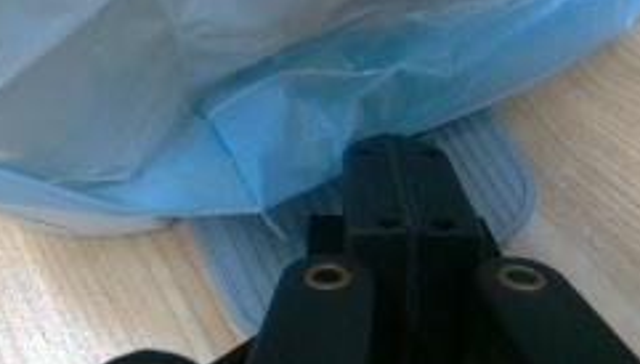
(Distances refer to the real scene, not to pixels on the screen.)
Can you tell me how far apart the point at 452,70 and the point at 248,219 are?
50mm

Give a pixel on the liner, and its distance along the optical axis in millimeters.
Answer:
(165,3), 62 millimeters

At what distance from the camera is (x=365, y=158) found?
92 mm

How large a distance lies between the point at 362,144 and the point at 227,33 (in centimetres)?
3.5

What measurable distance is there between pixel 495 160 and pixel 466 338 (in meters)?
0.06

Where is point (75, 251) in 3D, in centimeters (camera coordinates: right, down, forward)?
(-5.3, 1.5, 12.6)

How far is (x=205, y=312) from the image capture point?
11.8cm

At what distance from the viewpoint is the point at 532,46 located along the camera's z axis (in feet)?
0.35

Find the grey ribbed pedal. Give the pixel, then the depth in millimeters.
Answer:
(492, 184), 127 millimeters

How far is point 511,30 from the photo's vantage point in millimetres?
107

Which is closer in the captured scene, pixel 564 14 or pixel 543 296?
pixel 543 296

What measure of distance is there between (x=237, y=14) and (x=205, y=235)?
68 millimetres

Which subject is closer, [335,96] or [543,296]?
[543,296]

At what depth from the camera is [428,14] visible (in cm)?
10.4

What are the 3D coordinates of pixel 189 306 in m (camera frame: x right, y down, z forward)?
(-0.026, 0.025, 0.119)

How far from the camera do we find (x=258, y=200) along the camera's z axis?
0.316 ft

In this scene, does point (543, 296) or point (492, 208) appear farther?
point (492, 208)

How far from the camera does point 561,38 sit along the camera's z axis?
102 millimetres

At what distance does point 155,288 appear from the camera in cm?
12.1
